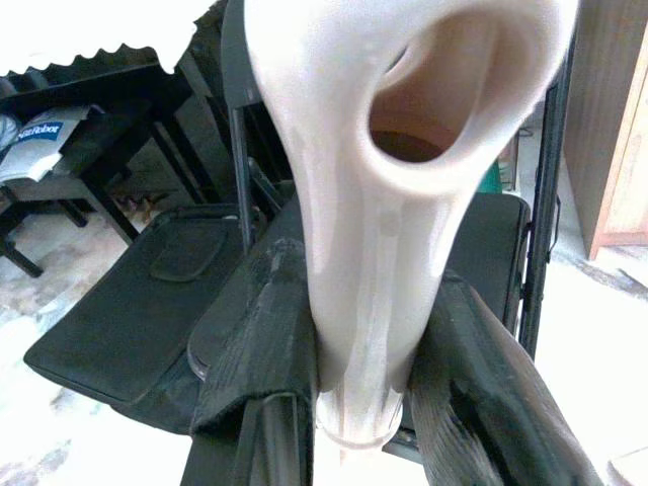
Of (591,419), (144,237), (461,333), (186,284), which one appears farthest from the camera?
(144,237)

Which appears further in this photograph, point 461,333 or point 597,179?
point 597,179

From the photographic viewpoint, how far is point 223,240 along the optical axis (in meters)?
0.96

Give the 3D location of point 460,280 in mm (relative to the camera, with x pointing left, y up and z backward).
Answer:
(-25, -7, -76)

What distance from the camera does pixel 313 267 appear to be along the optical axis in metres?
0.06

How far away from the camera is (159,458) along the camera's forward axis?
2.869 feet

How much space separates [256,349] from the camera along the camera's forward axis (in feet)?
0.20

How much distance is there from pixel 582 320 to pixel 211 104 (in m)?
0.87

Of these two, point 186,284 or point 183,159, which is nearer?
point 186,284

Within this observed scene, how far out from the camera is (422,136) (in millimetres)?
64

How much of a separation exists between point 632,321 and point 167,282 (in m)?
0.97

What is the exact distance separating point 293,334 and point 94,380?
0.86 meters

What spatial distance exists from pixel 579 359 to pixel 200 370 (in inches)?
27.88

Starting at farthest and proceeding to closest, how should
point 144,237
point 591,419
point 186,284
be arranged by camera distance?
point 144,237
point 186,284
point 591,419

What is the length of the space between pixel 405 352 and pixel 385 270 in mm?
22

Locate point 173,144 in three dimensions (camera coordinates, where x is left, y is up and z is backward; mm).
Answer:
(433, 287, -1174)

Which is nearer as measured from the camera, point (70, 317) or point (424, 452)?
point (424, 452)

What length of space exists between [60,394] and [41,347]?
0.28 metres

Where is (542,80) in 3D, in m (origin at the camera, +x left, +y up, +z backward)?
(-0.031, 0.023, -0.058)

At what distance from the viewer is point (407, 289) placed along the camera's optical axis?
61 mm

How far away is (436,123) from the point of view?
63 millimetres

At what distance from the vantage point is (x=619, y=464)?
2.171ft

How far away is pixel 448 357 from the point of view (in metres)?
0.06
